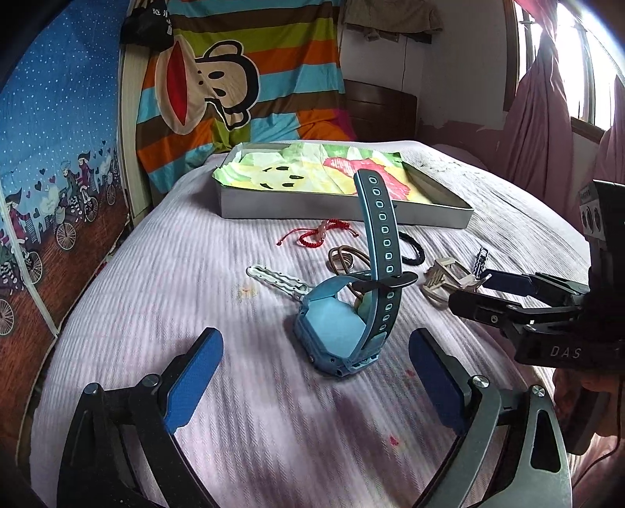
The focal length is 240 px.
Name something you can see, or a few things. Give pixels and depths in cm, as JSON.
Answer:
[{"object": "blue watch", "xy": [339, 332], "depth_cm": 13.1}]

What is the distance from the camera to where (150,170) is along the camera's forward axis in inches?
39.71

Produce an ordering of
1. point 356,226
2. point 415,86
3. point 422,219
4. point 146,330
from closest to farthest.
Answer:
point 146,330, point 356,226, point 422,219, point 415,86

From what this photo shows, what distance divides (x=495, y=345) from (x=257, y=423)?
17.6 centimetres

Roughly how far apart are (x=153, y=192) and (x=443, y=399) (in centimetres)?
151.6

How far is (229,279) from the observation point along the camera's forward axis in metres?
0.157

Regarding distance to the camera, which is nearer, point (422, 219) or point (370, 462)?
point (370, 462)

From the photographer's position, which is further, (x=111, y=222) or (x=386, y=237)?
(x=111, y=222)

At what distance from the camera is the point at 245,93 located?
1125 mm

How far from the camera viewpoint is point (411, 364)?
12.6 centimetres

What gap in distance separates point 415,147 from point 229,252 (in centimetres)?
59.7

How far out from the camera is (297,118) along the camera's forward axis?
1.195 meters

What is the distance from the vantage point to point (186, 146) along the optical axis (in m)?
0.994

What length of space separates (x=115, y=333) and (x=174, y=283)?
2.11 inches

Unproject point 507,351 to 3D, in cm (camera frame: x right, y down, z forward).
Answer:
(15.3, 7.0, 13.4)

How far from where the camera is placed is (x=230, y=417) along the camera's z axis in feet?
0.284

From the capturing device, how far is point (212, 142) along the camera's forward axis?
1.050 meters

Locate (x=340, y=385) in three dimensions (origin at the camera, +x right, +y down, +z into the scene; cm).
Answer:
(1.4, 6.4, 11.3)
